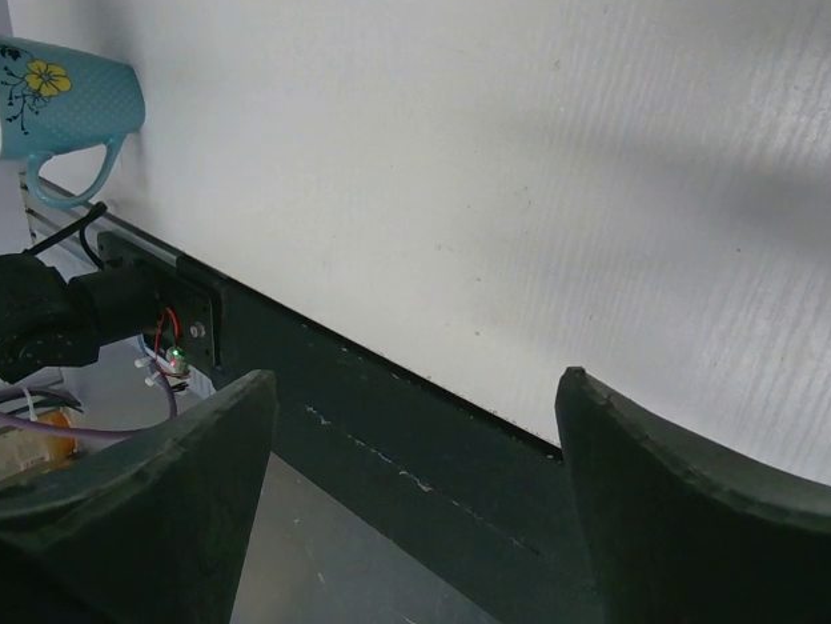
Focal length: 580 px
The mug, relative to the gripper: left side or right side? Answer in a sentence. For the mug, it's left.
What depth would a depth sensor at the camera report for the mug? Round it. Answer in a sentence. It's roughly 15 in from the lens.
